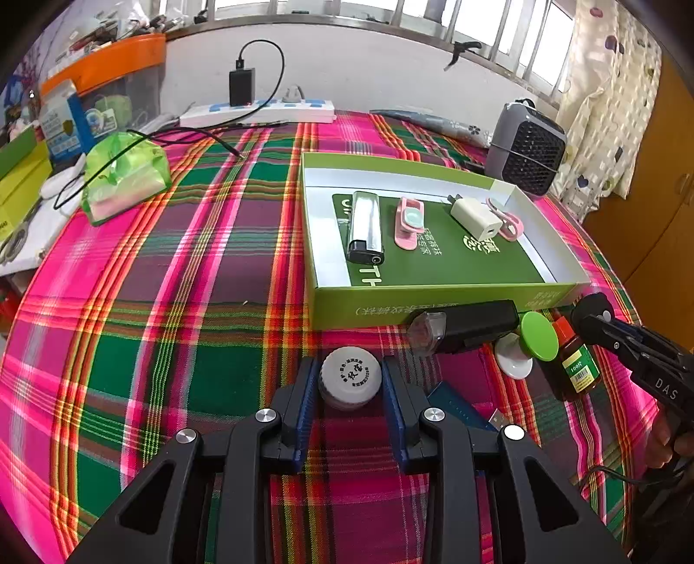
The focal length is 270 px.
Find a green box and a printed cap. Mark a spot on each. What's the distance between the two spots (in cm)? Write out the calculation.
Green box: at (329, 299), depth ≈ 11.9 cm
Printed cap: at (349, 375), depth ≈ 11.1 cm
Difference in the image plane ≈ 3.4 cm
Depth difference = 11.9 - 11.1 = 0.8 cm
Total distance = sqrt(difference in the image plane^2 + depth difference^2) = sqrt(3.4^2 + 0.8^2) = 3.5 cm
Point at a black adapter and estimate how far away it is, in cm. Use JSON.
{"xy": [242, 87], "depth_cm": 30.1}
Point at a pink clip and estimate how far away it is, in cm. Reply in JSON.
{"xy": [507, 221], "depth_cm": 21.5}
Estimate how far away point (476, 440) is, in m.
0.068
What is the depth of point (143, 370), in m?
0.109
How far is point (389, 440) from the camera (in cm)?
11.2
